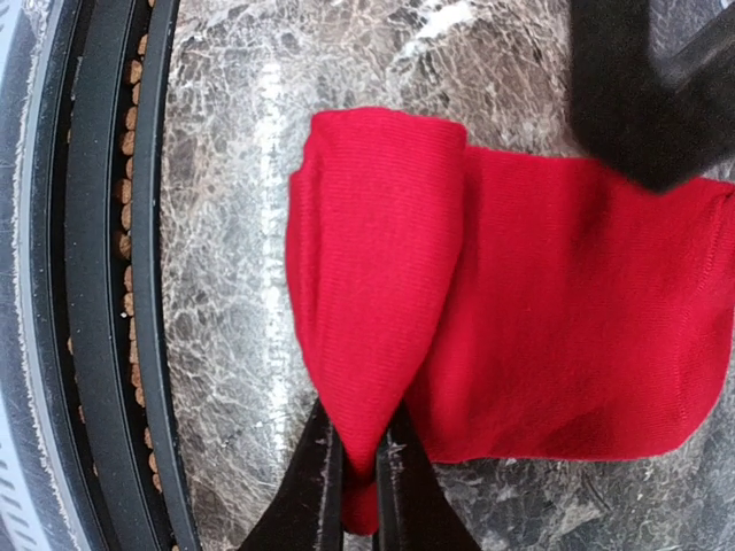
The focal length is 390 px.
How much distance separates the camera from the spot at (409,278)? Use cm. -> The distance from the camera to the spot at (409,278) is 7 centimeters.
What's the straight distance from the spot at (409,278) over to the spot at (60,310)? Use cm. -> Taking depth into account, the spot at (409,278) and the spot at (60,310) are 12 centimeters apart.
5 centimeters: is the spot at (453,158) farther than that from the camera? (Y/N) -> Y
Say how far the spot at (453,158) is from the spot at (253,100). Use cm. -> In the real scene, the spot at (453,158) and the spot at (253,100) are separated by 6 centimeters, point to point.
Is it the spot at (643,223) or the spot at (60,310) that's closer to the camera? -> Comparing how far the spot at (643,223) and the spot at (60,310) are from the camera, the nearer is the spot at (643,223).
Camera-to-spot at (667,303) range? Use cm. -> The range from the camera to the spot at (667,303) is 8 centimeters.
